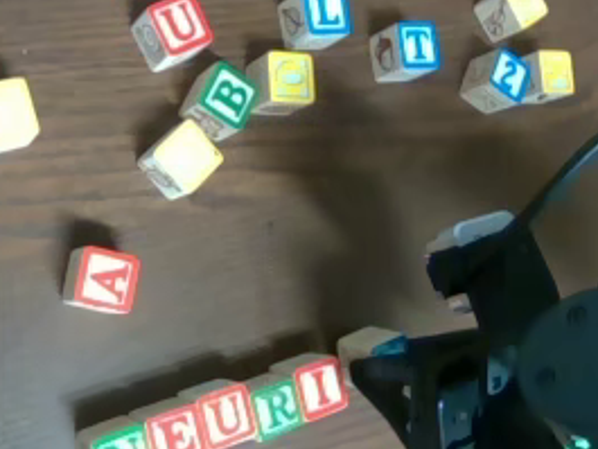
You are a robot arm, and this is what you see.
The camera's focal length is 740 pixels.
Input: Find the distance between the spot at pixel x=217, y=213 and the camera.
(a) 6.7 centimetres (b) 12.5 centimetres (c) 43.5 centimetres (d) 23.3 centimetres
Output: (c) 43.5 centimetres
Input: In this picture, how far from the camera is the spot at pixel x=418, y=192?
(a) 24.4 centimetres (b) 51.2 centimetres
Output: (b) 51.2 centimetres
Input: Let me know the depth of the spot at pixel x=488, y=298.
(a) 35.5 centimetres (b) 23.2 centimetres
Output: (a) 35.5 centimetres
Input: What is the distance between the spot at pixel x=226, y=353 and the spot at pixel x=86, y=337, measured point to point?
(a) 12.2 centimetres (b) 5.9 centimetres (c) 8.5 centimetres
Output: (c) 8.5 centimetres
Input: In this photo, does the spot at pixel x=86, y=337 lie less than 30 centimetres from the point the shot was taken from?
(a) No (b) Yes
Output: (a) No
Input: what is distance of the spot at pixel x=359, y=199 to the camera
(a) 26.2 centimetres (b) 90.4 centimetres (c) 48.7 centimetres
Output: (c) 48.7 centimetres
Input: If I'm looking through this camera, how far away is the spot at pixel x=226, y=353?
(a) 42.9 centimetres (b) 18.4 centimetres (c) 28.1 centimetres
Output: (a) 42.9 centimetres
